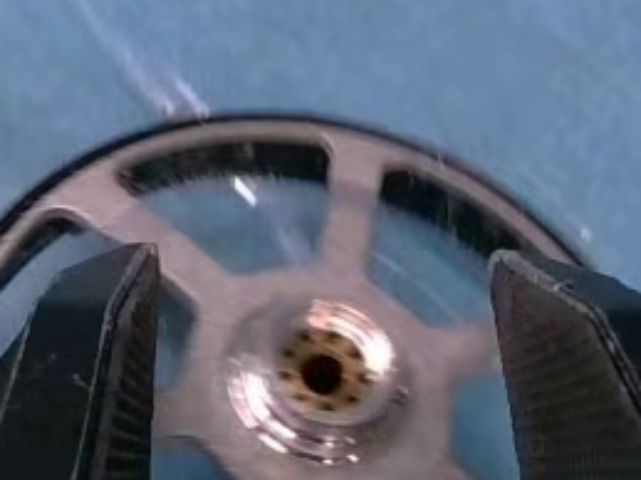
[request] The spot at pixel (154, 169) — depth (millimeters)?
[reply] Approximately 150 millimeters.
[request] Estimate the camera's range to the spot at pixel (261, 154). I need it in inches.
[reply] It's about 6.1 inches away.
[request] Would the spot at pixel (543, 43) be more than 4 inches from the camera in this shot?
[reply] Yep
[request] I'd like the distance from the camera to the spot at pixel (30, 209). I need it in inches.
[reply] Looks like 5.6 inches.
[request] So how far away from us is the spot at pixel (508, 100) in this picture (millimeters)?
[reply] Maybe 176 millimeters.
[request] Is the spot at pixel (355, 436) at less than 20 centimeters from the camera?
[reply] Yep
